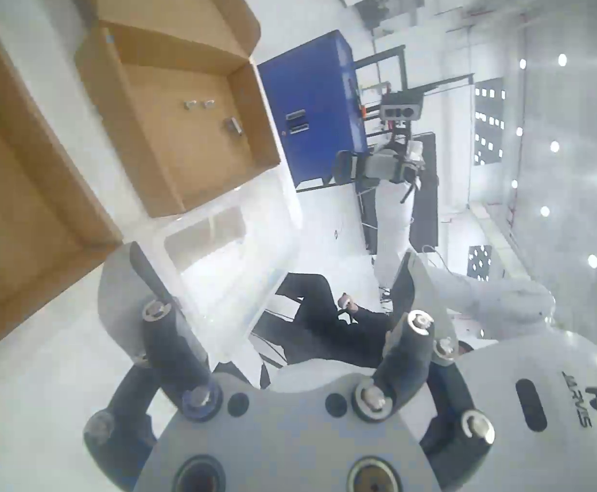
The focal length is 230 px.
Query: How far would I have to move to get from the point at [494, 259] to the point at [248, 147] in a straight line? Measure in centimetres. A rough figure will do.
Result: 777
Query: What's the camera's distance to the point at [148, 14]? Measure in centimetres. A rough figure will do.
Result: 26
Query: Okay, the point at [535, 195] versus the point at [494, 259]: which one's closer to the camera?
Result: point at [535, 195]
Query: Find the distance between the point at [272, 151] and the camera. Measure in centimetres. A rough figure will do.
Result: 53
Query: Give me the range from the camera to the point at [520, 265]. Measure in centimetres. A rough figure will do.
Result: 575
Query: what is distance of the point at [327, 240] to the camera
Measure in centimetres. A rough figure will do.
Result: 334
Query: What's the distance from my viewpoint to the point at [248, 147]? Measure in centimetres. A rough figure will do.
Result: 54
Query: How far is the point at [535, 195] from the point at [148, 14]? Measure in centimetres. A rough figure will do.
Result: 781
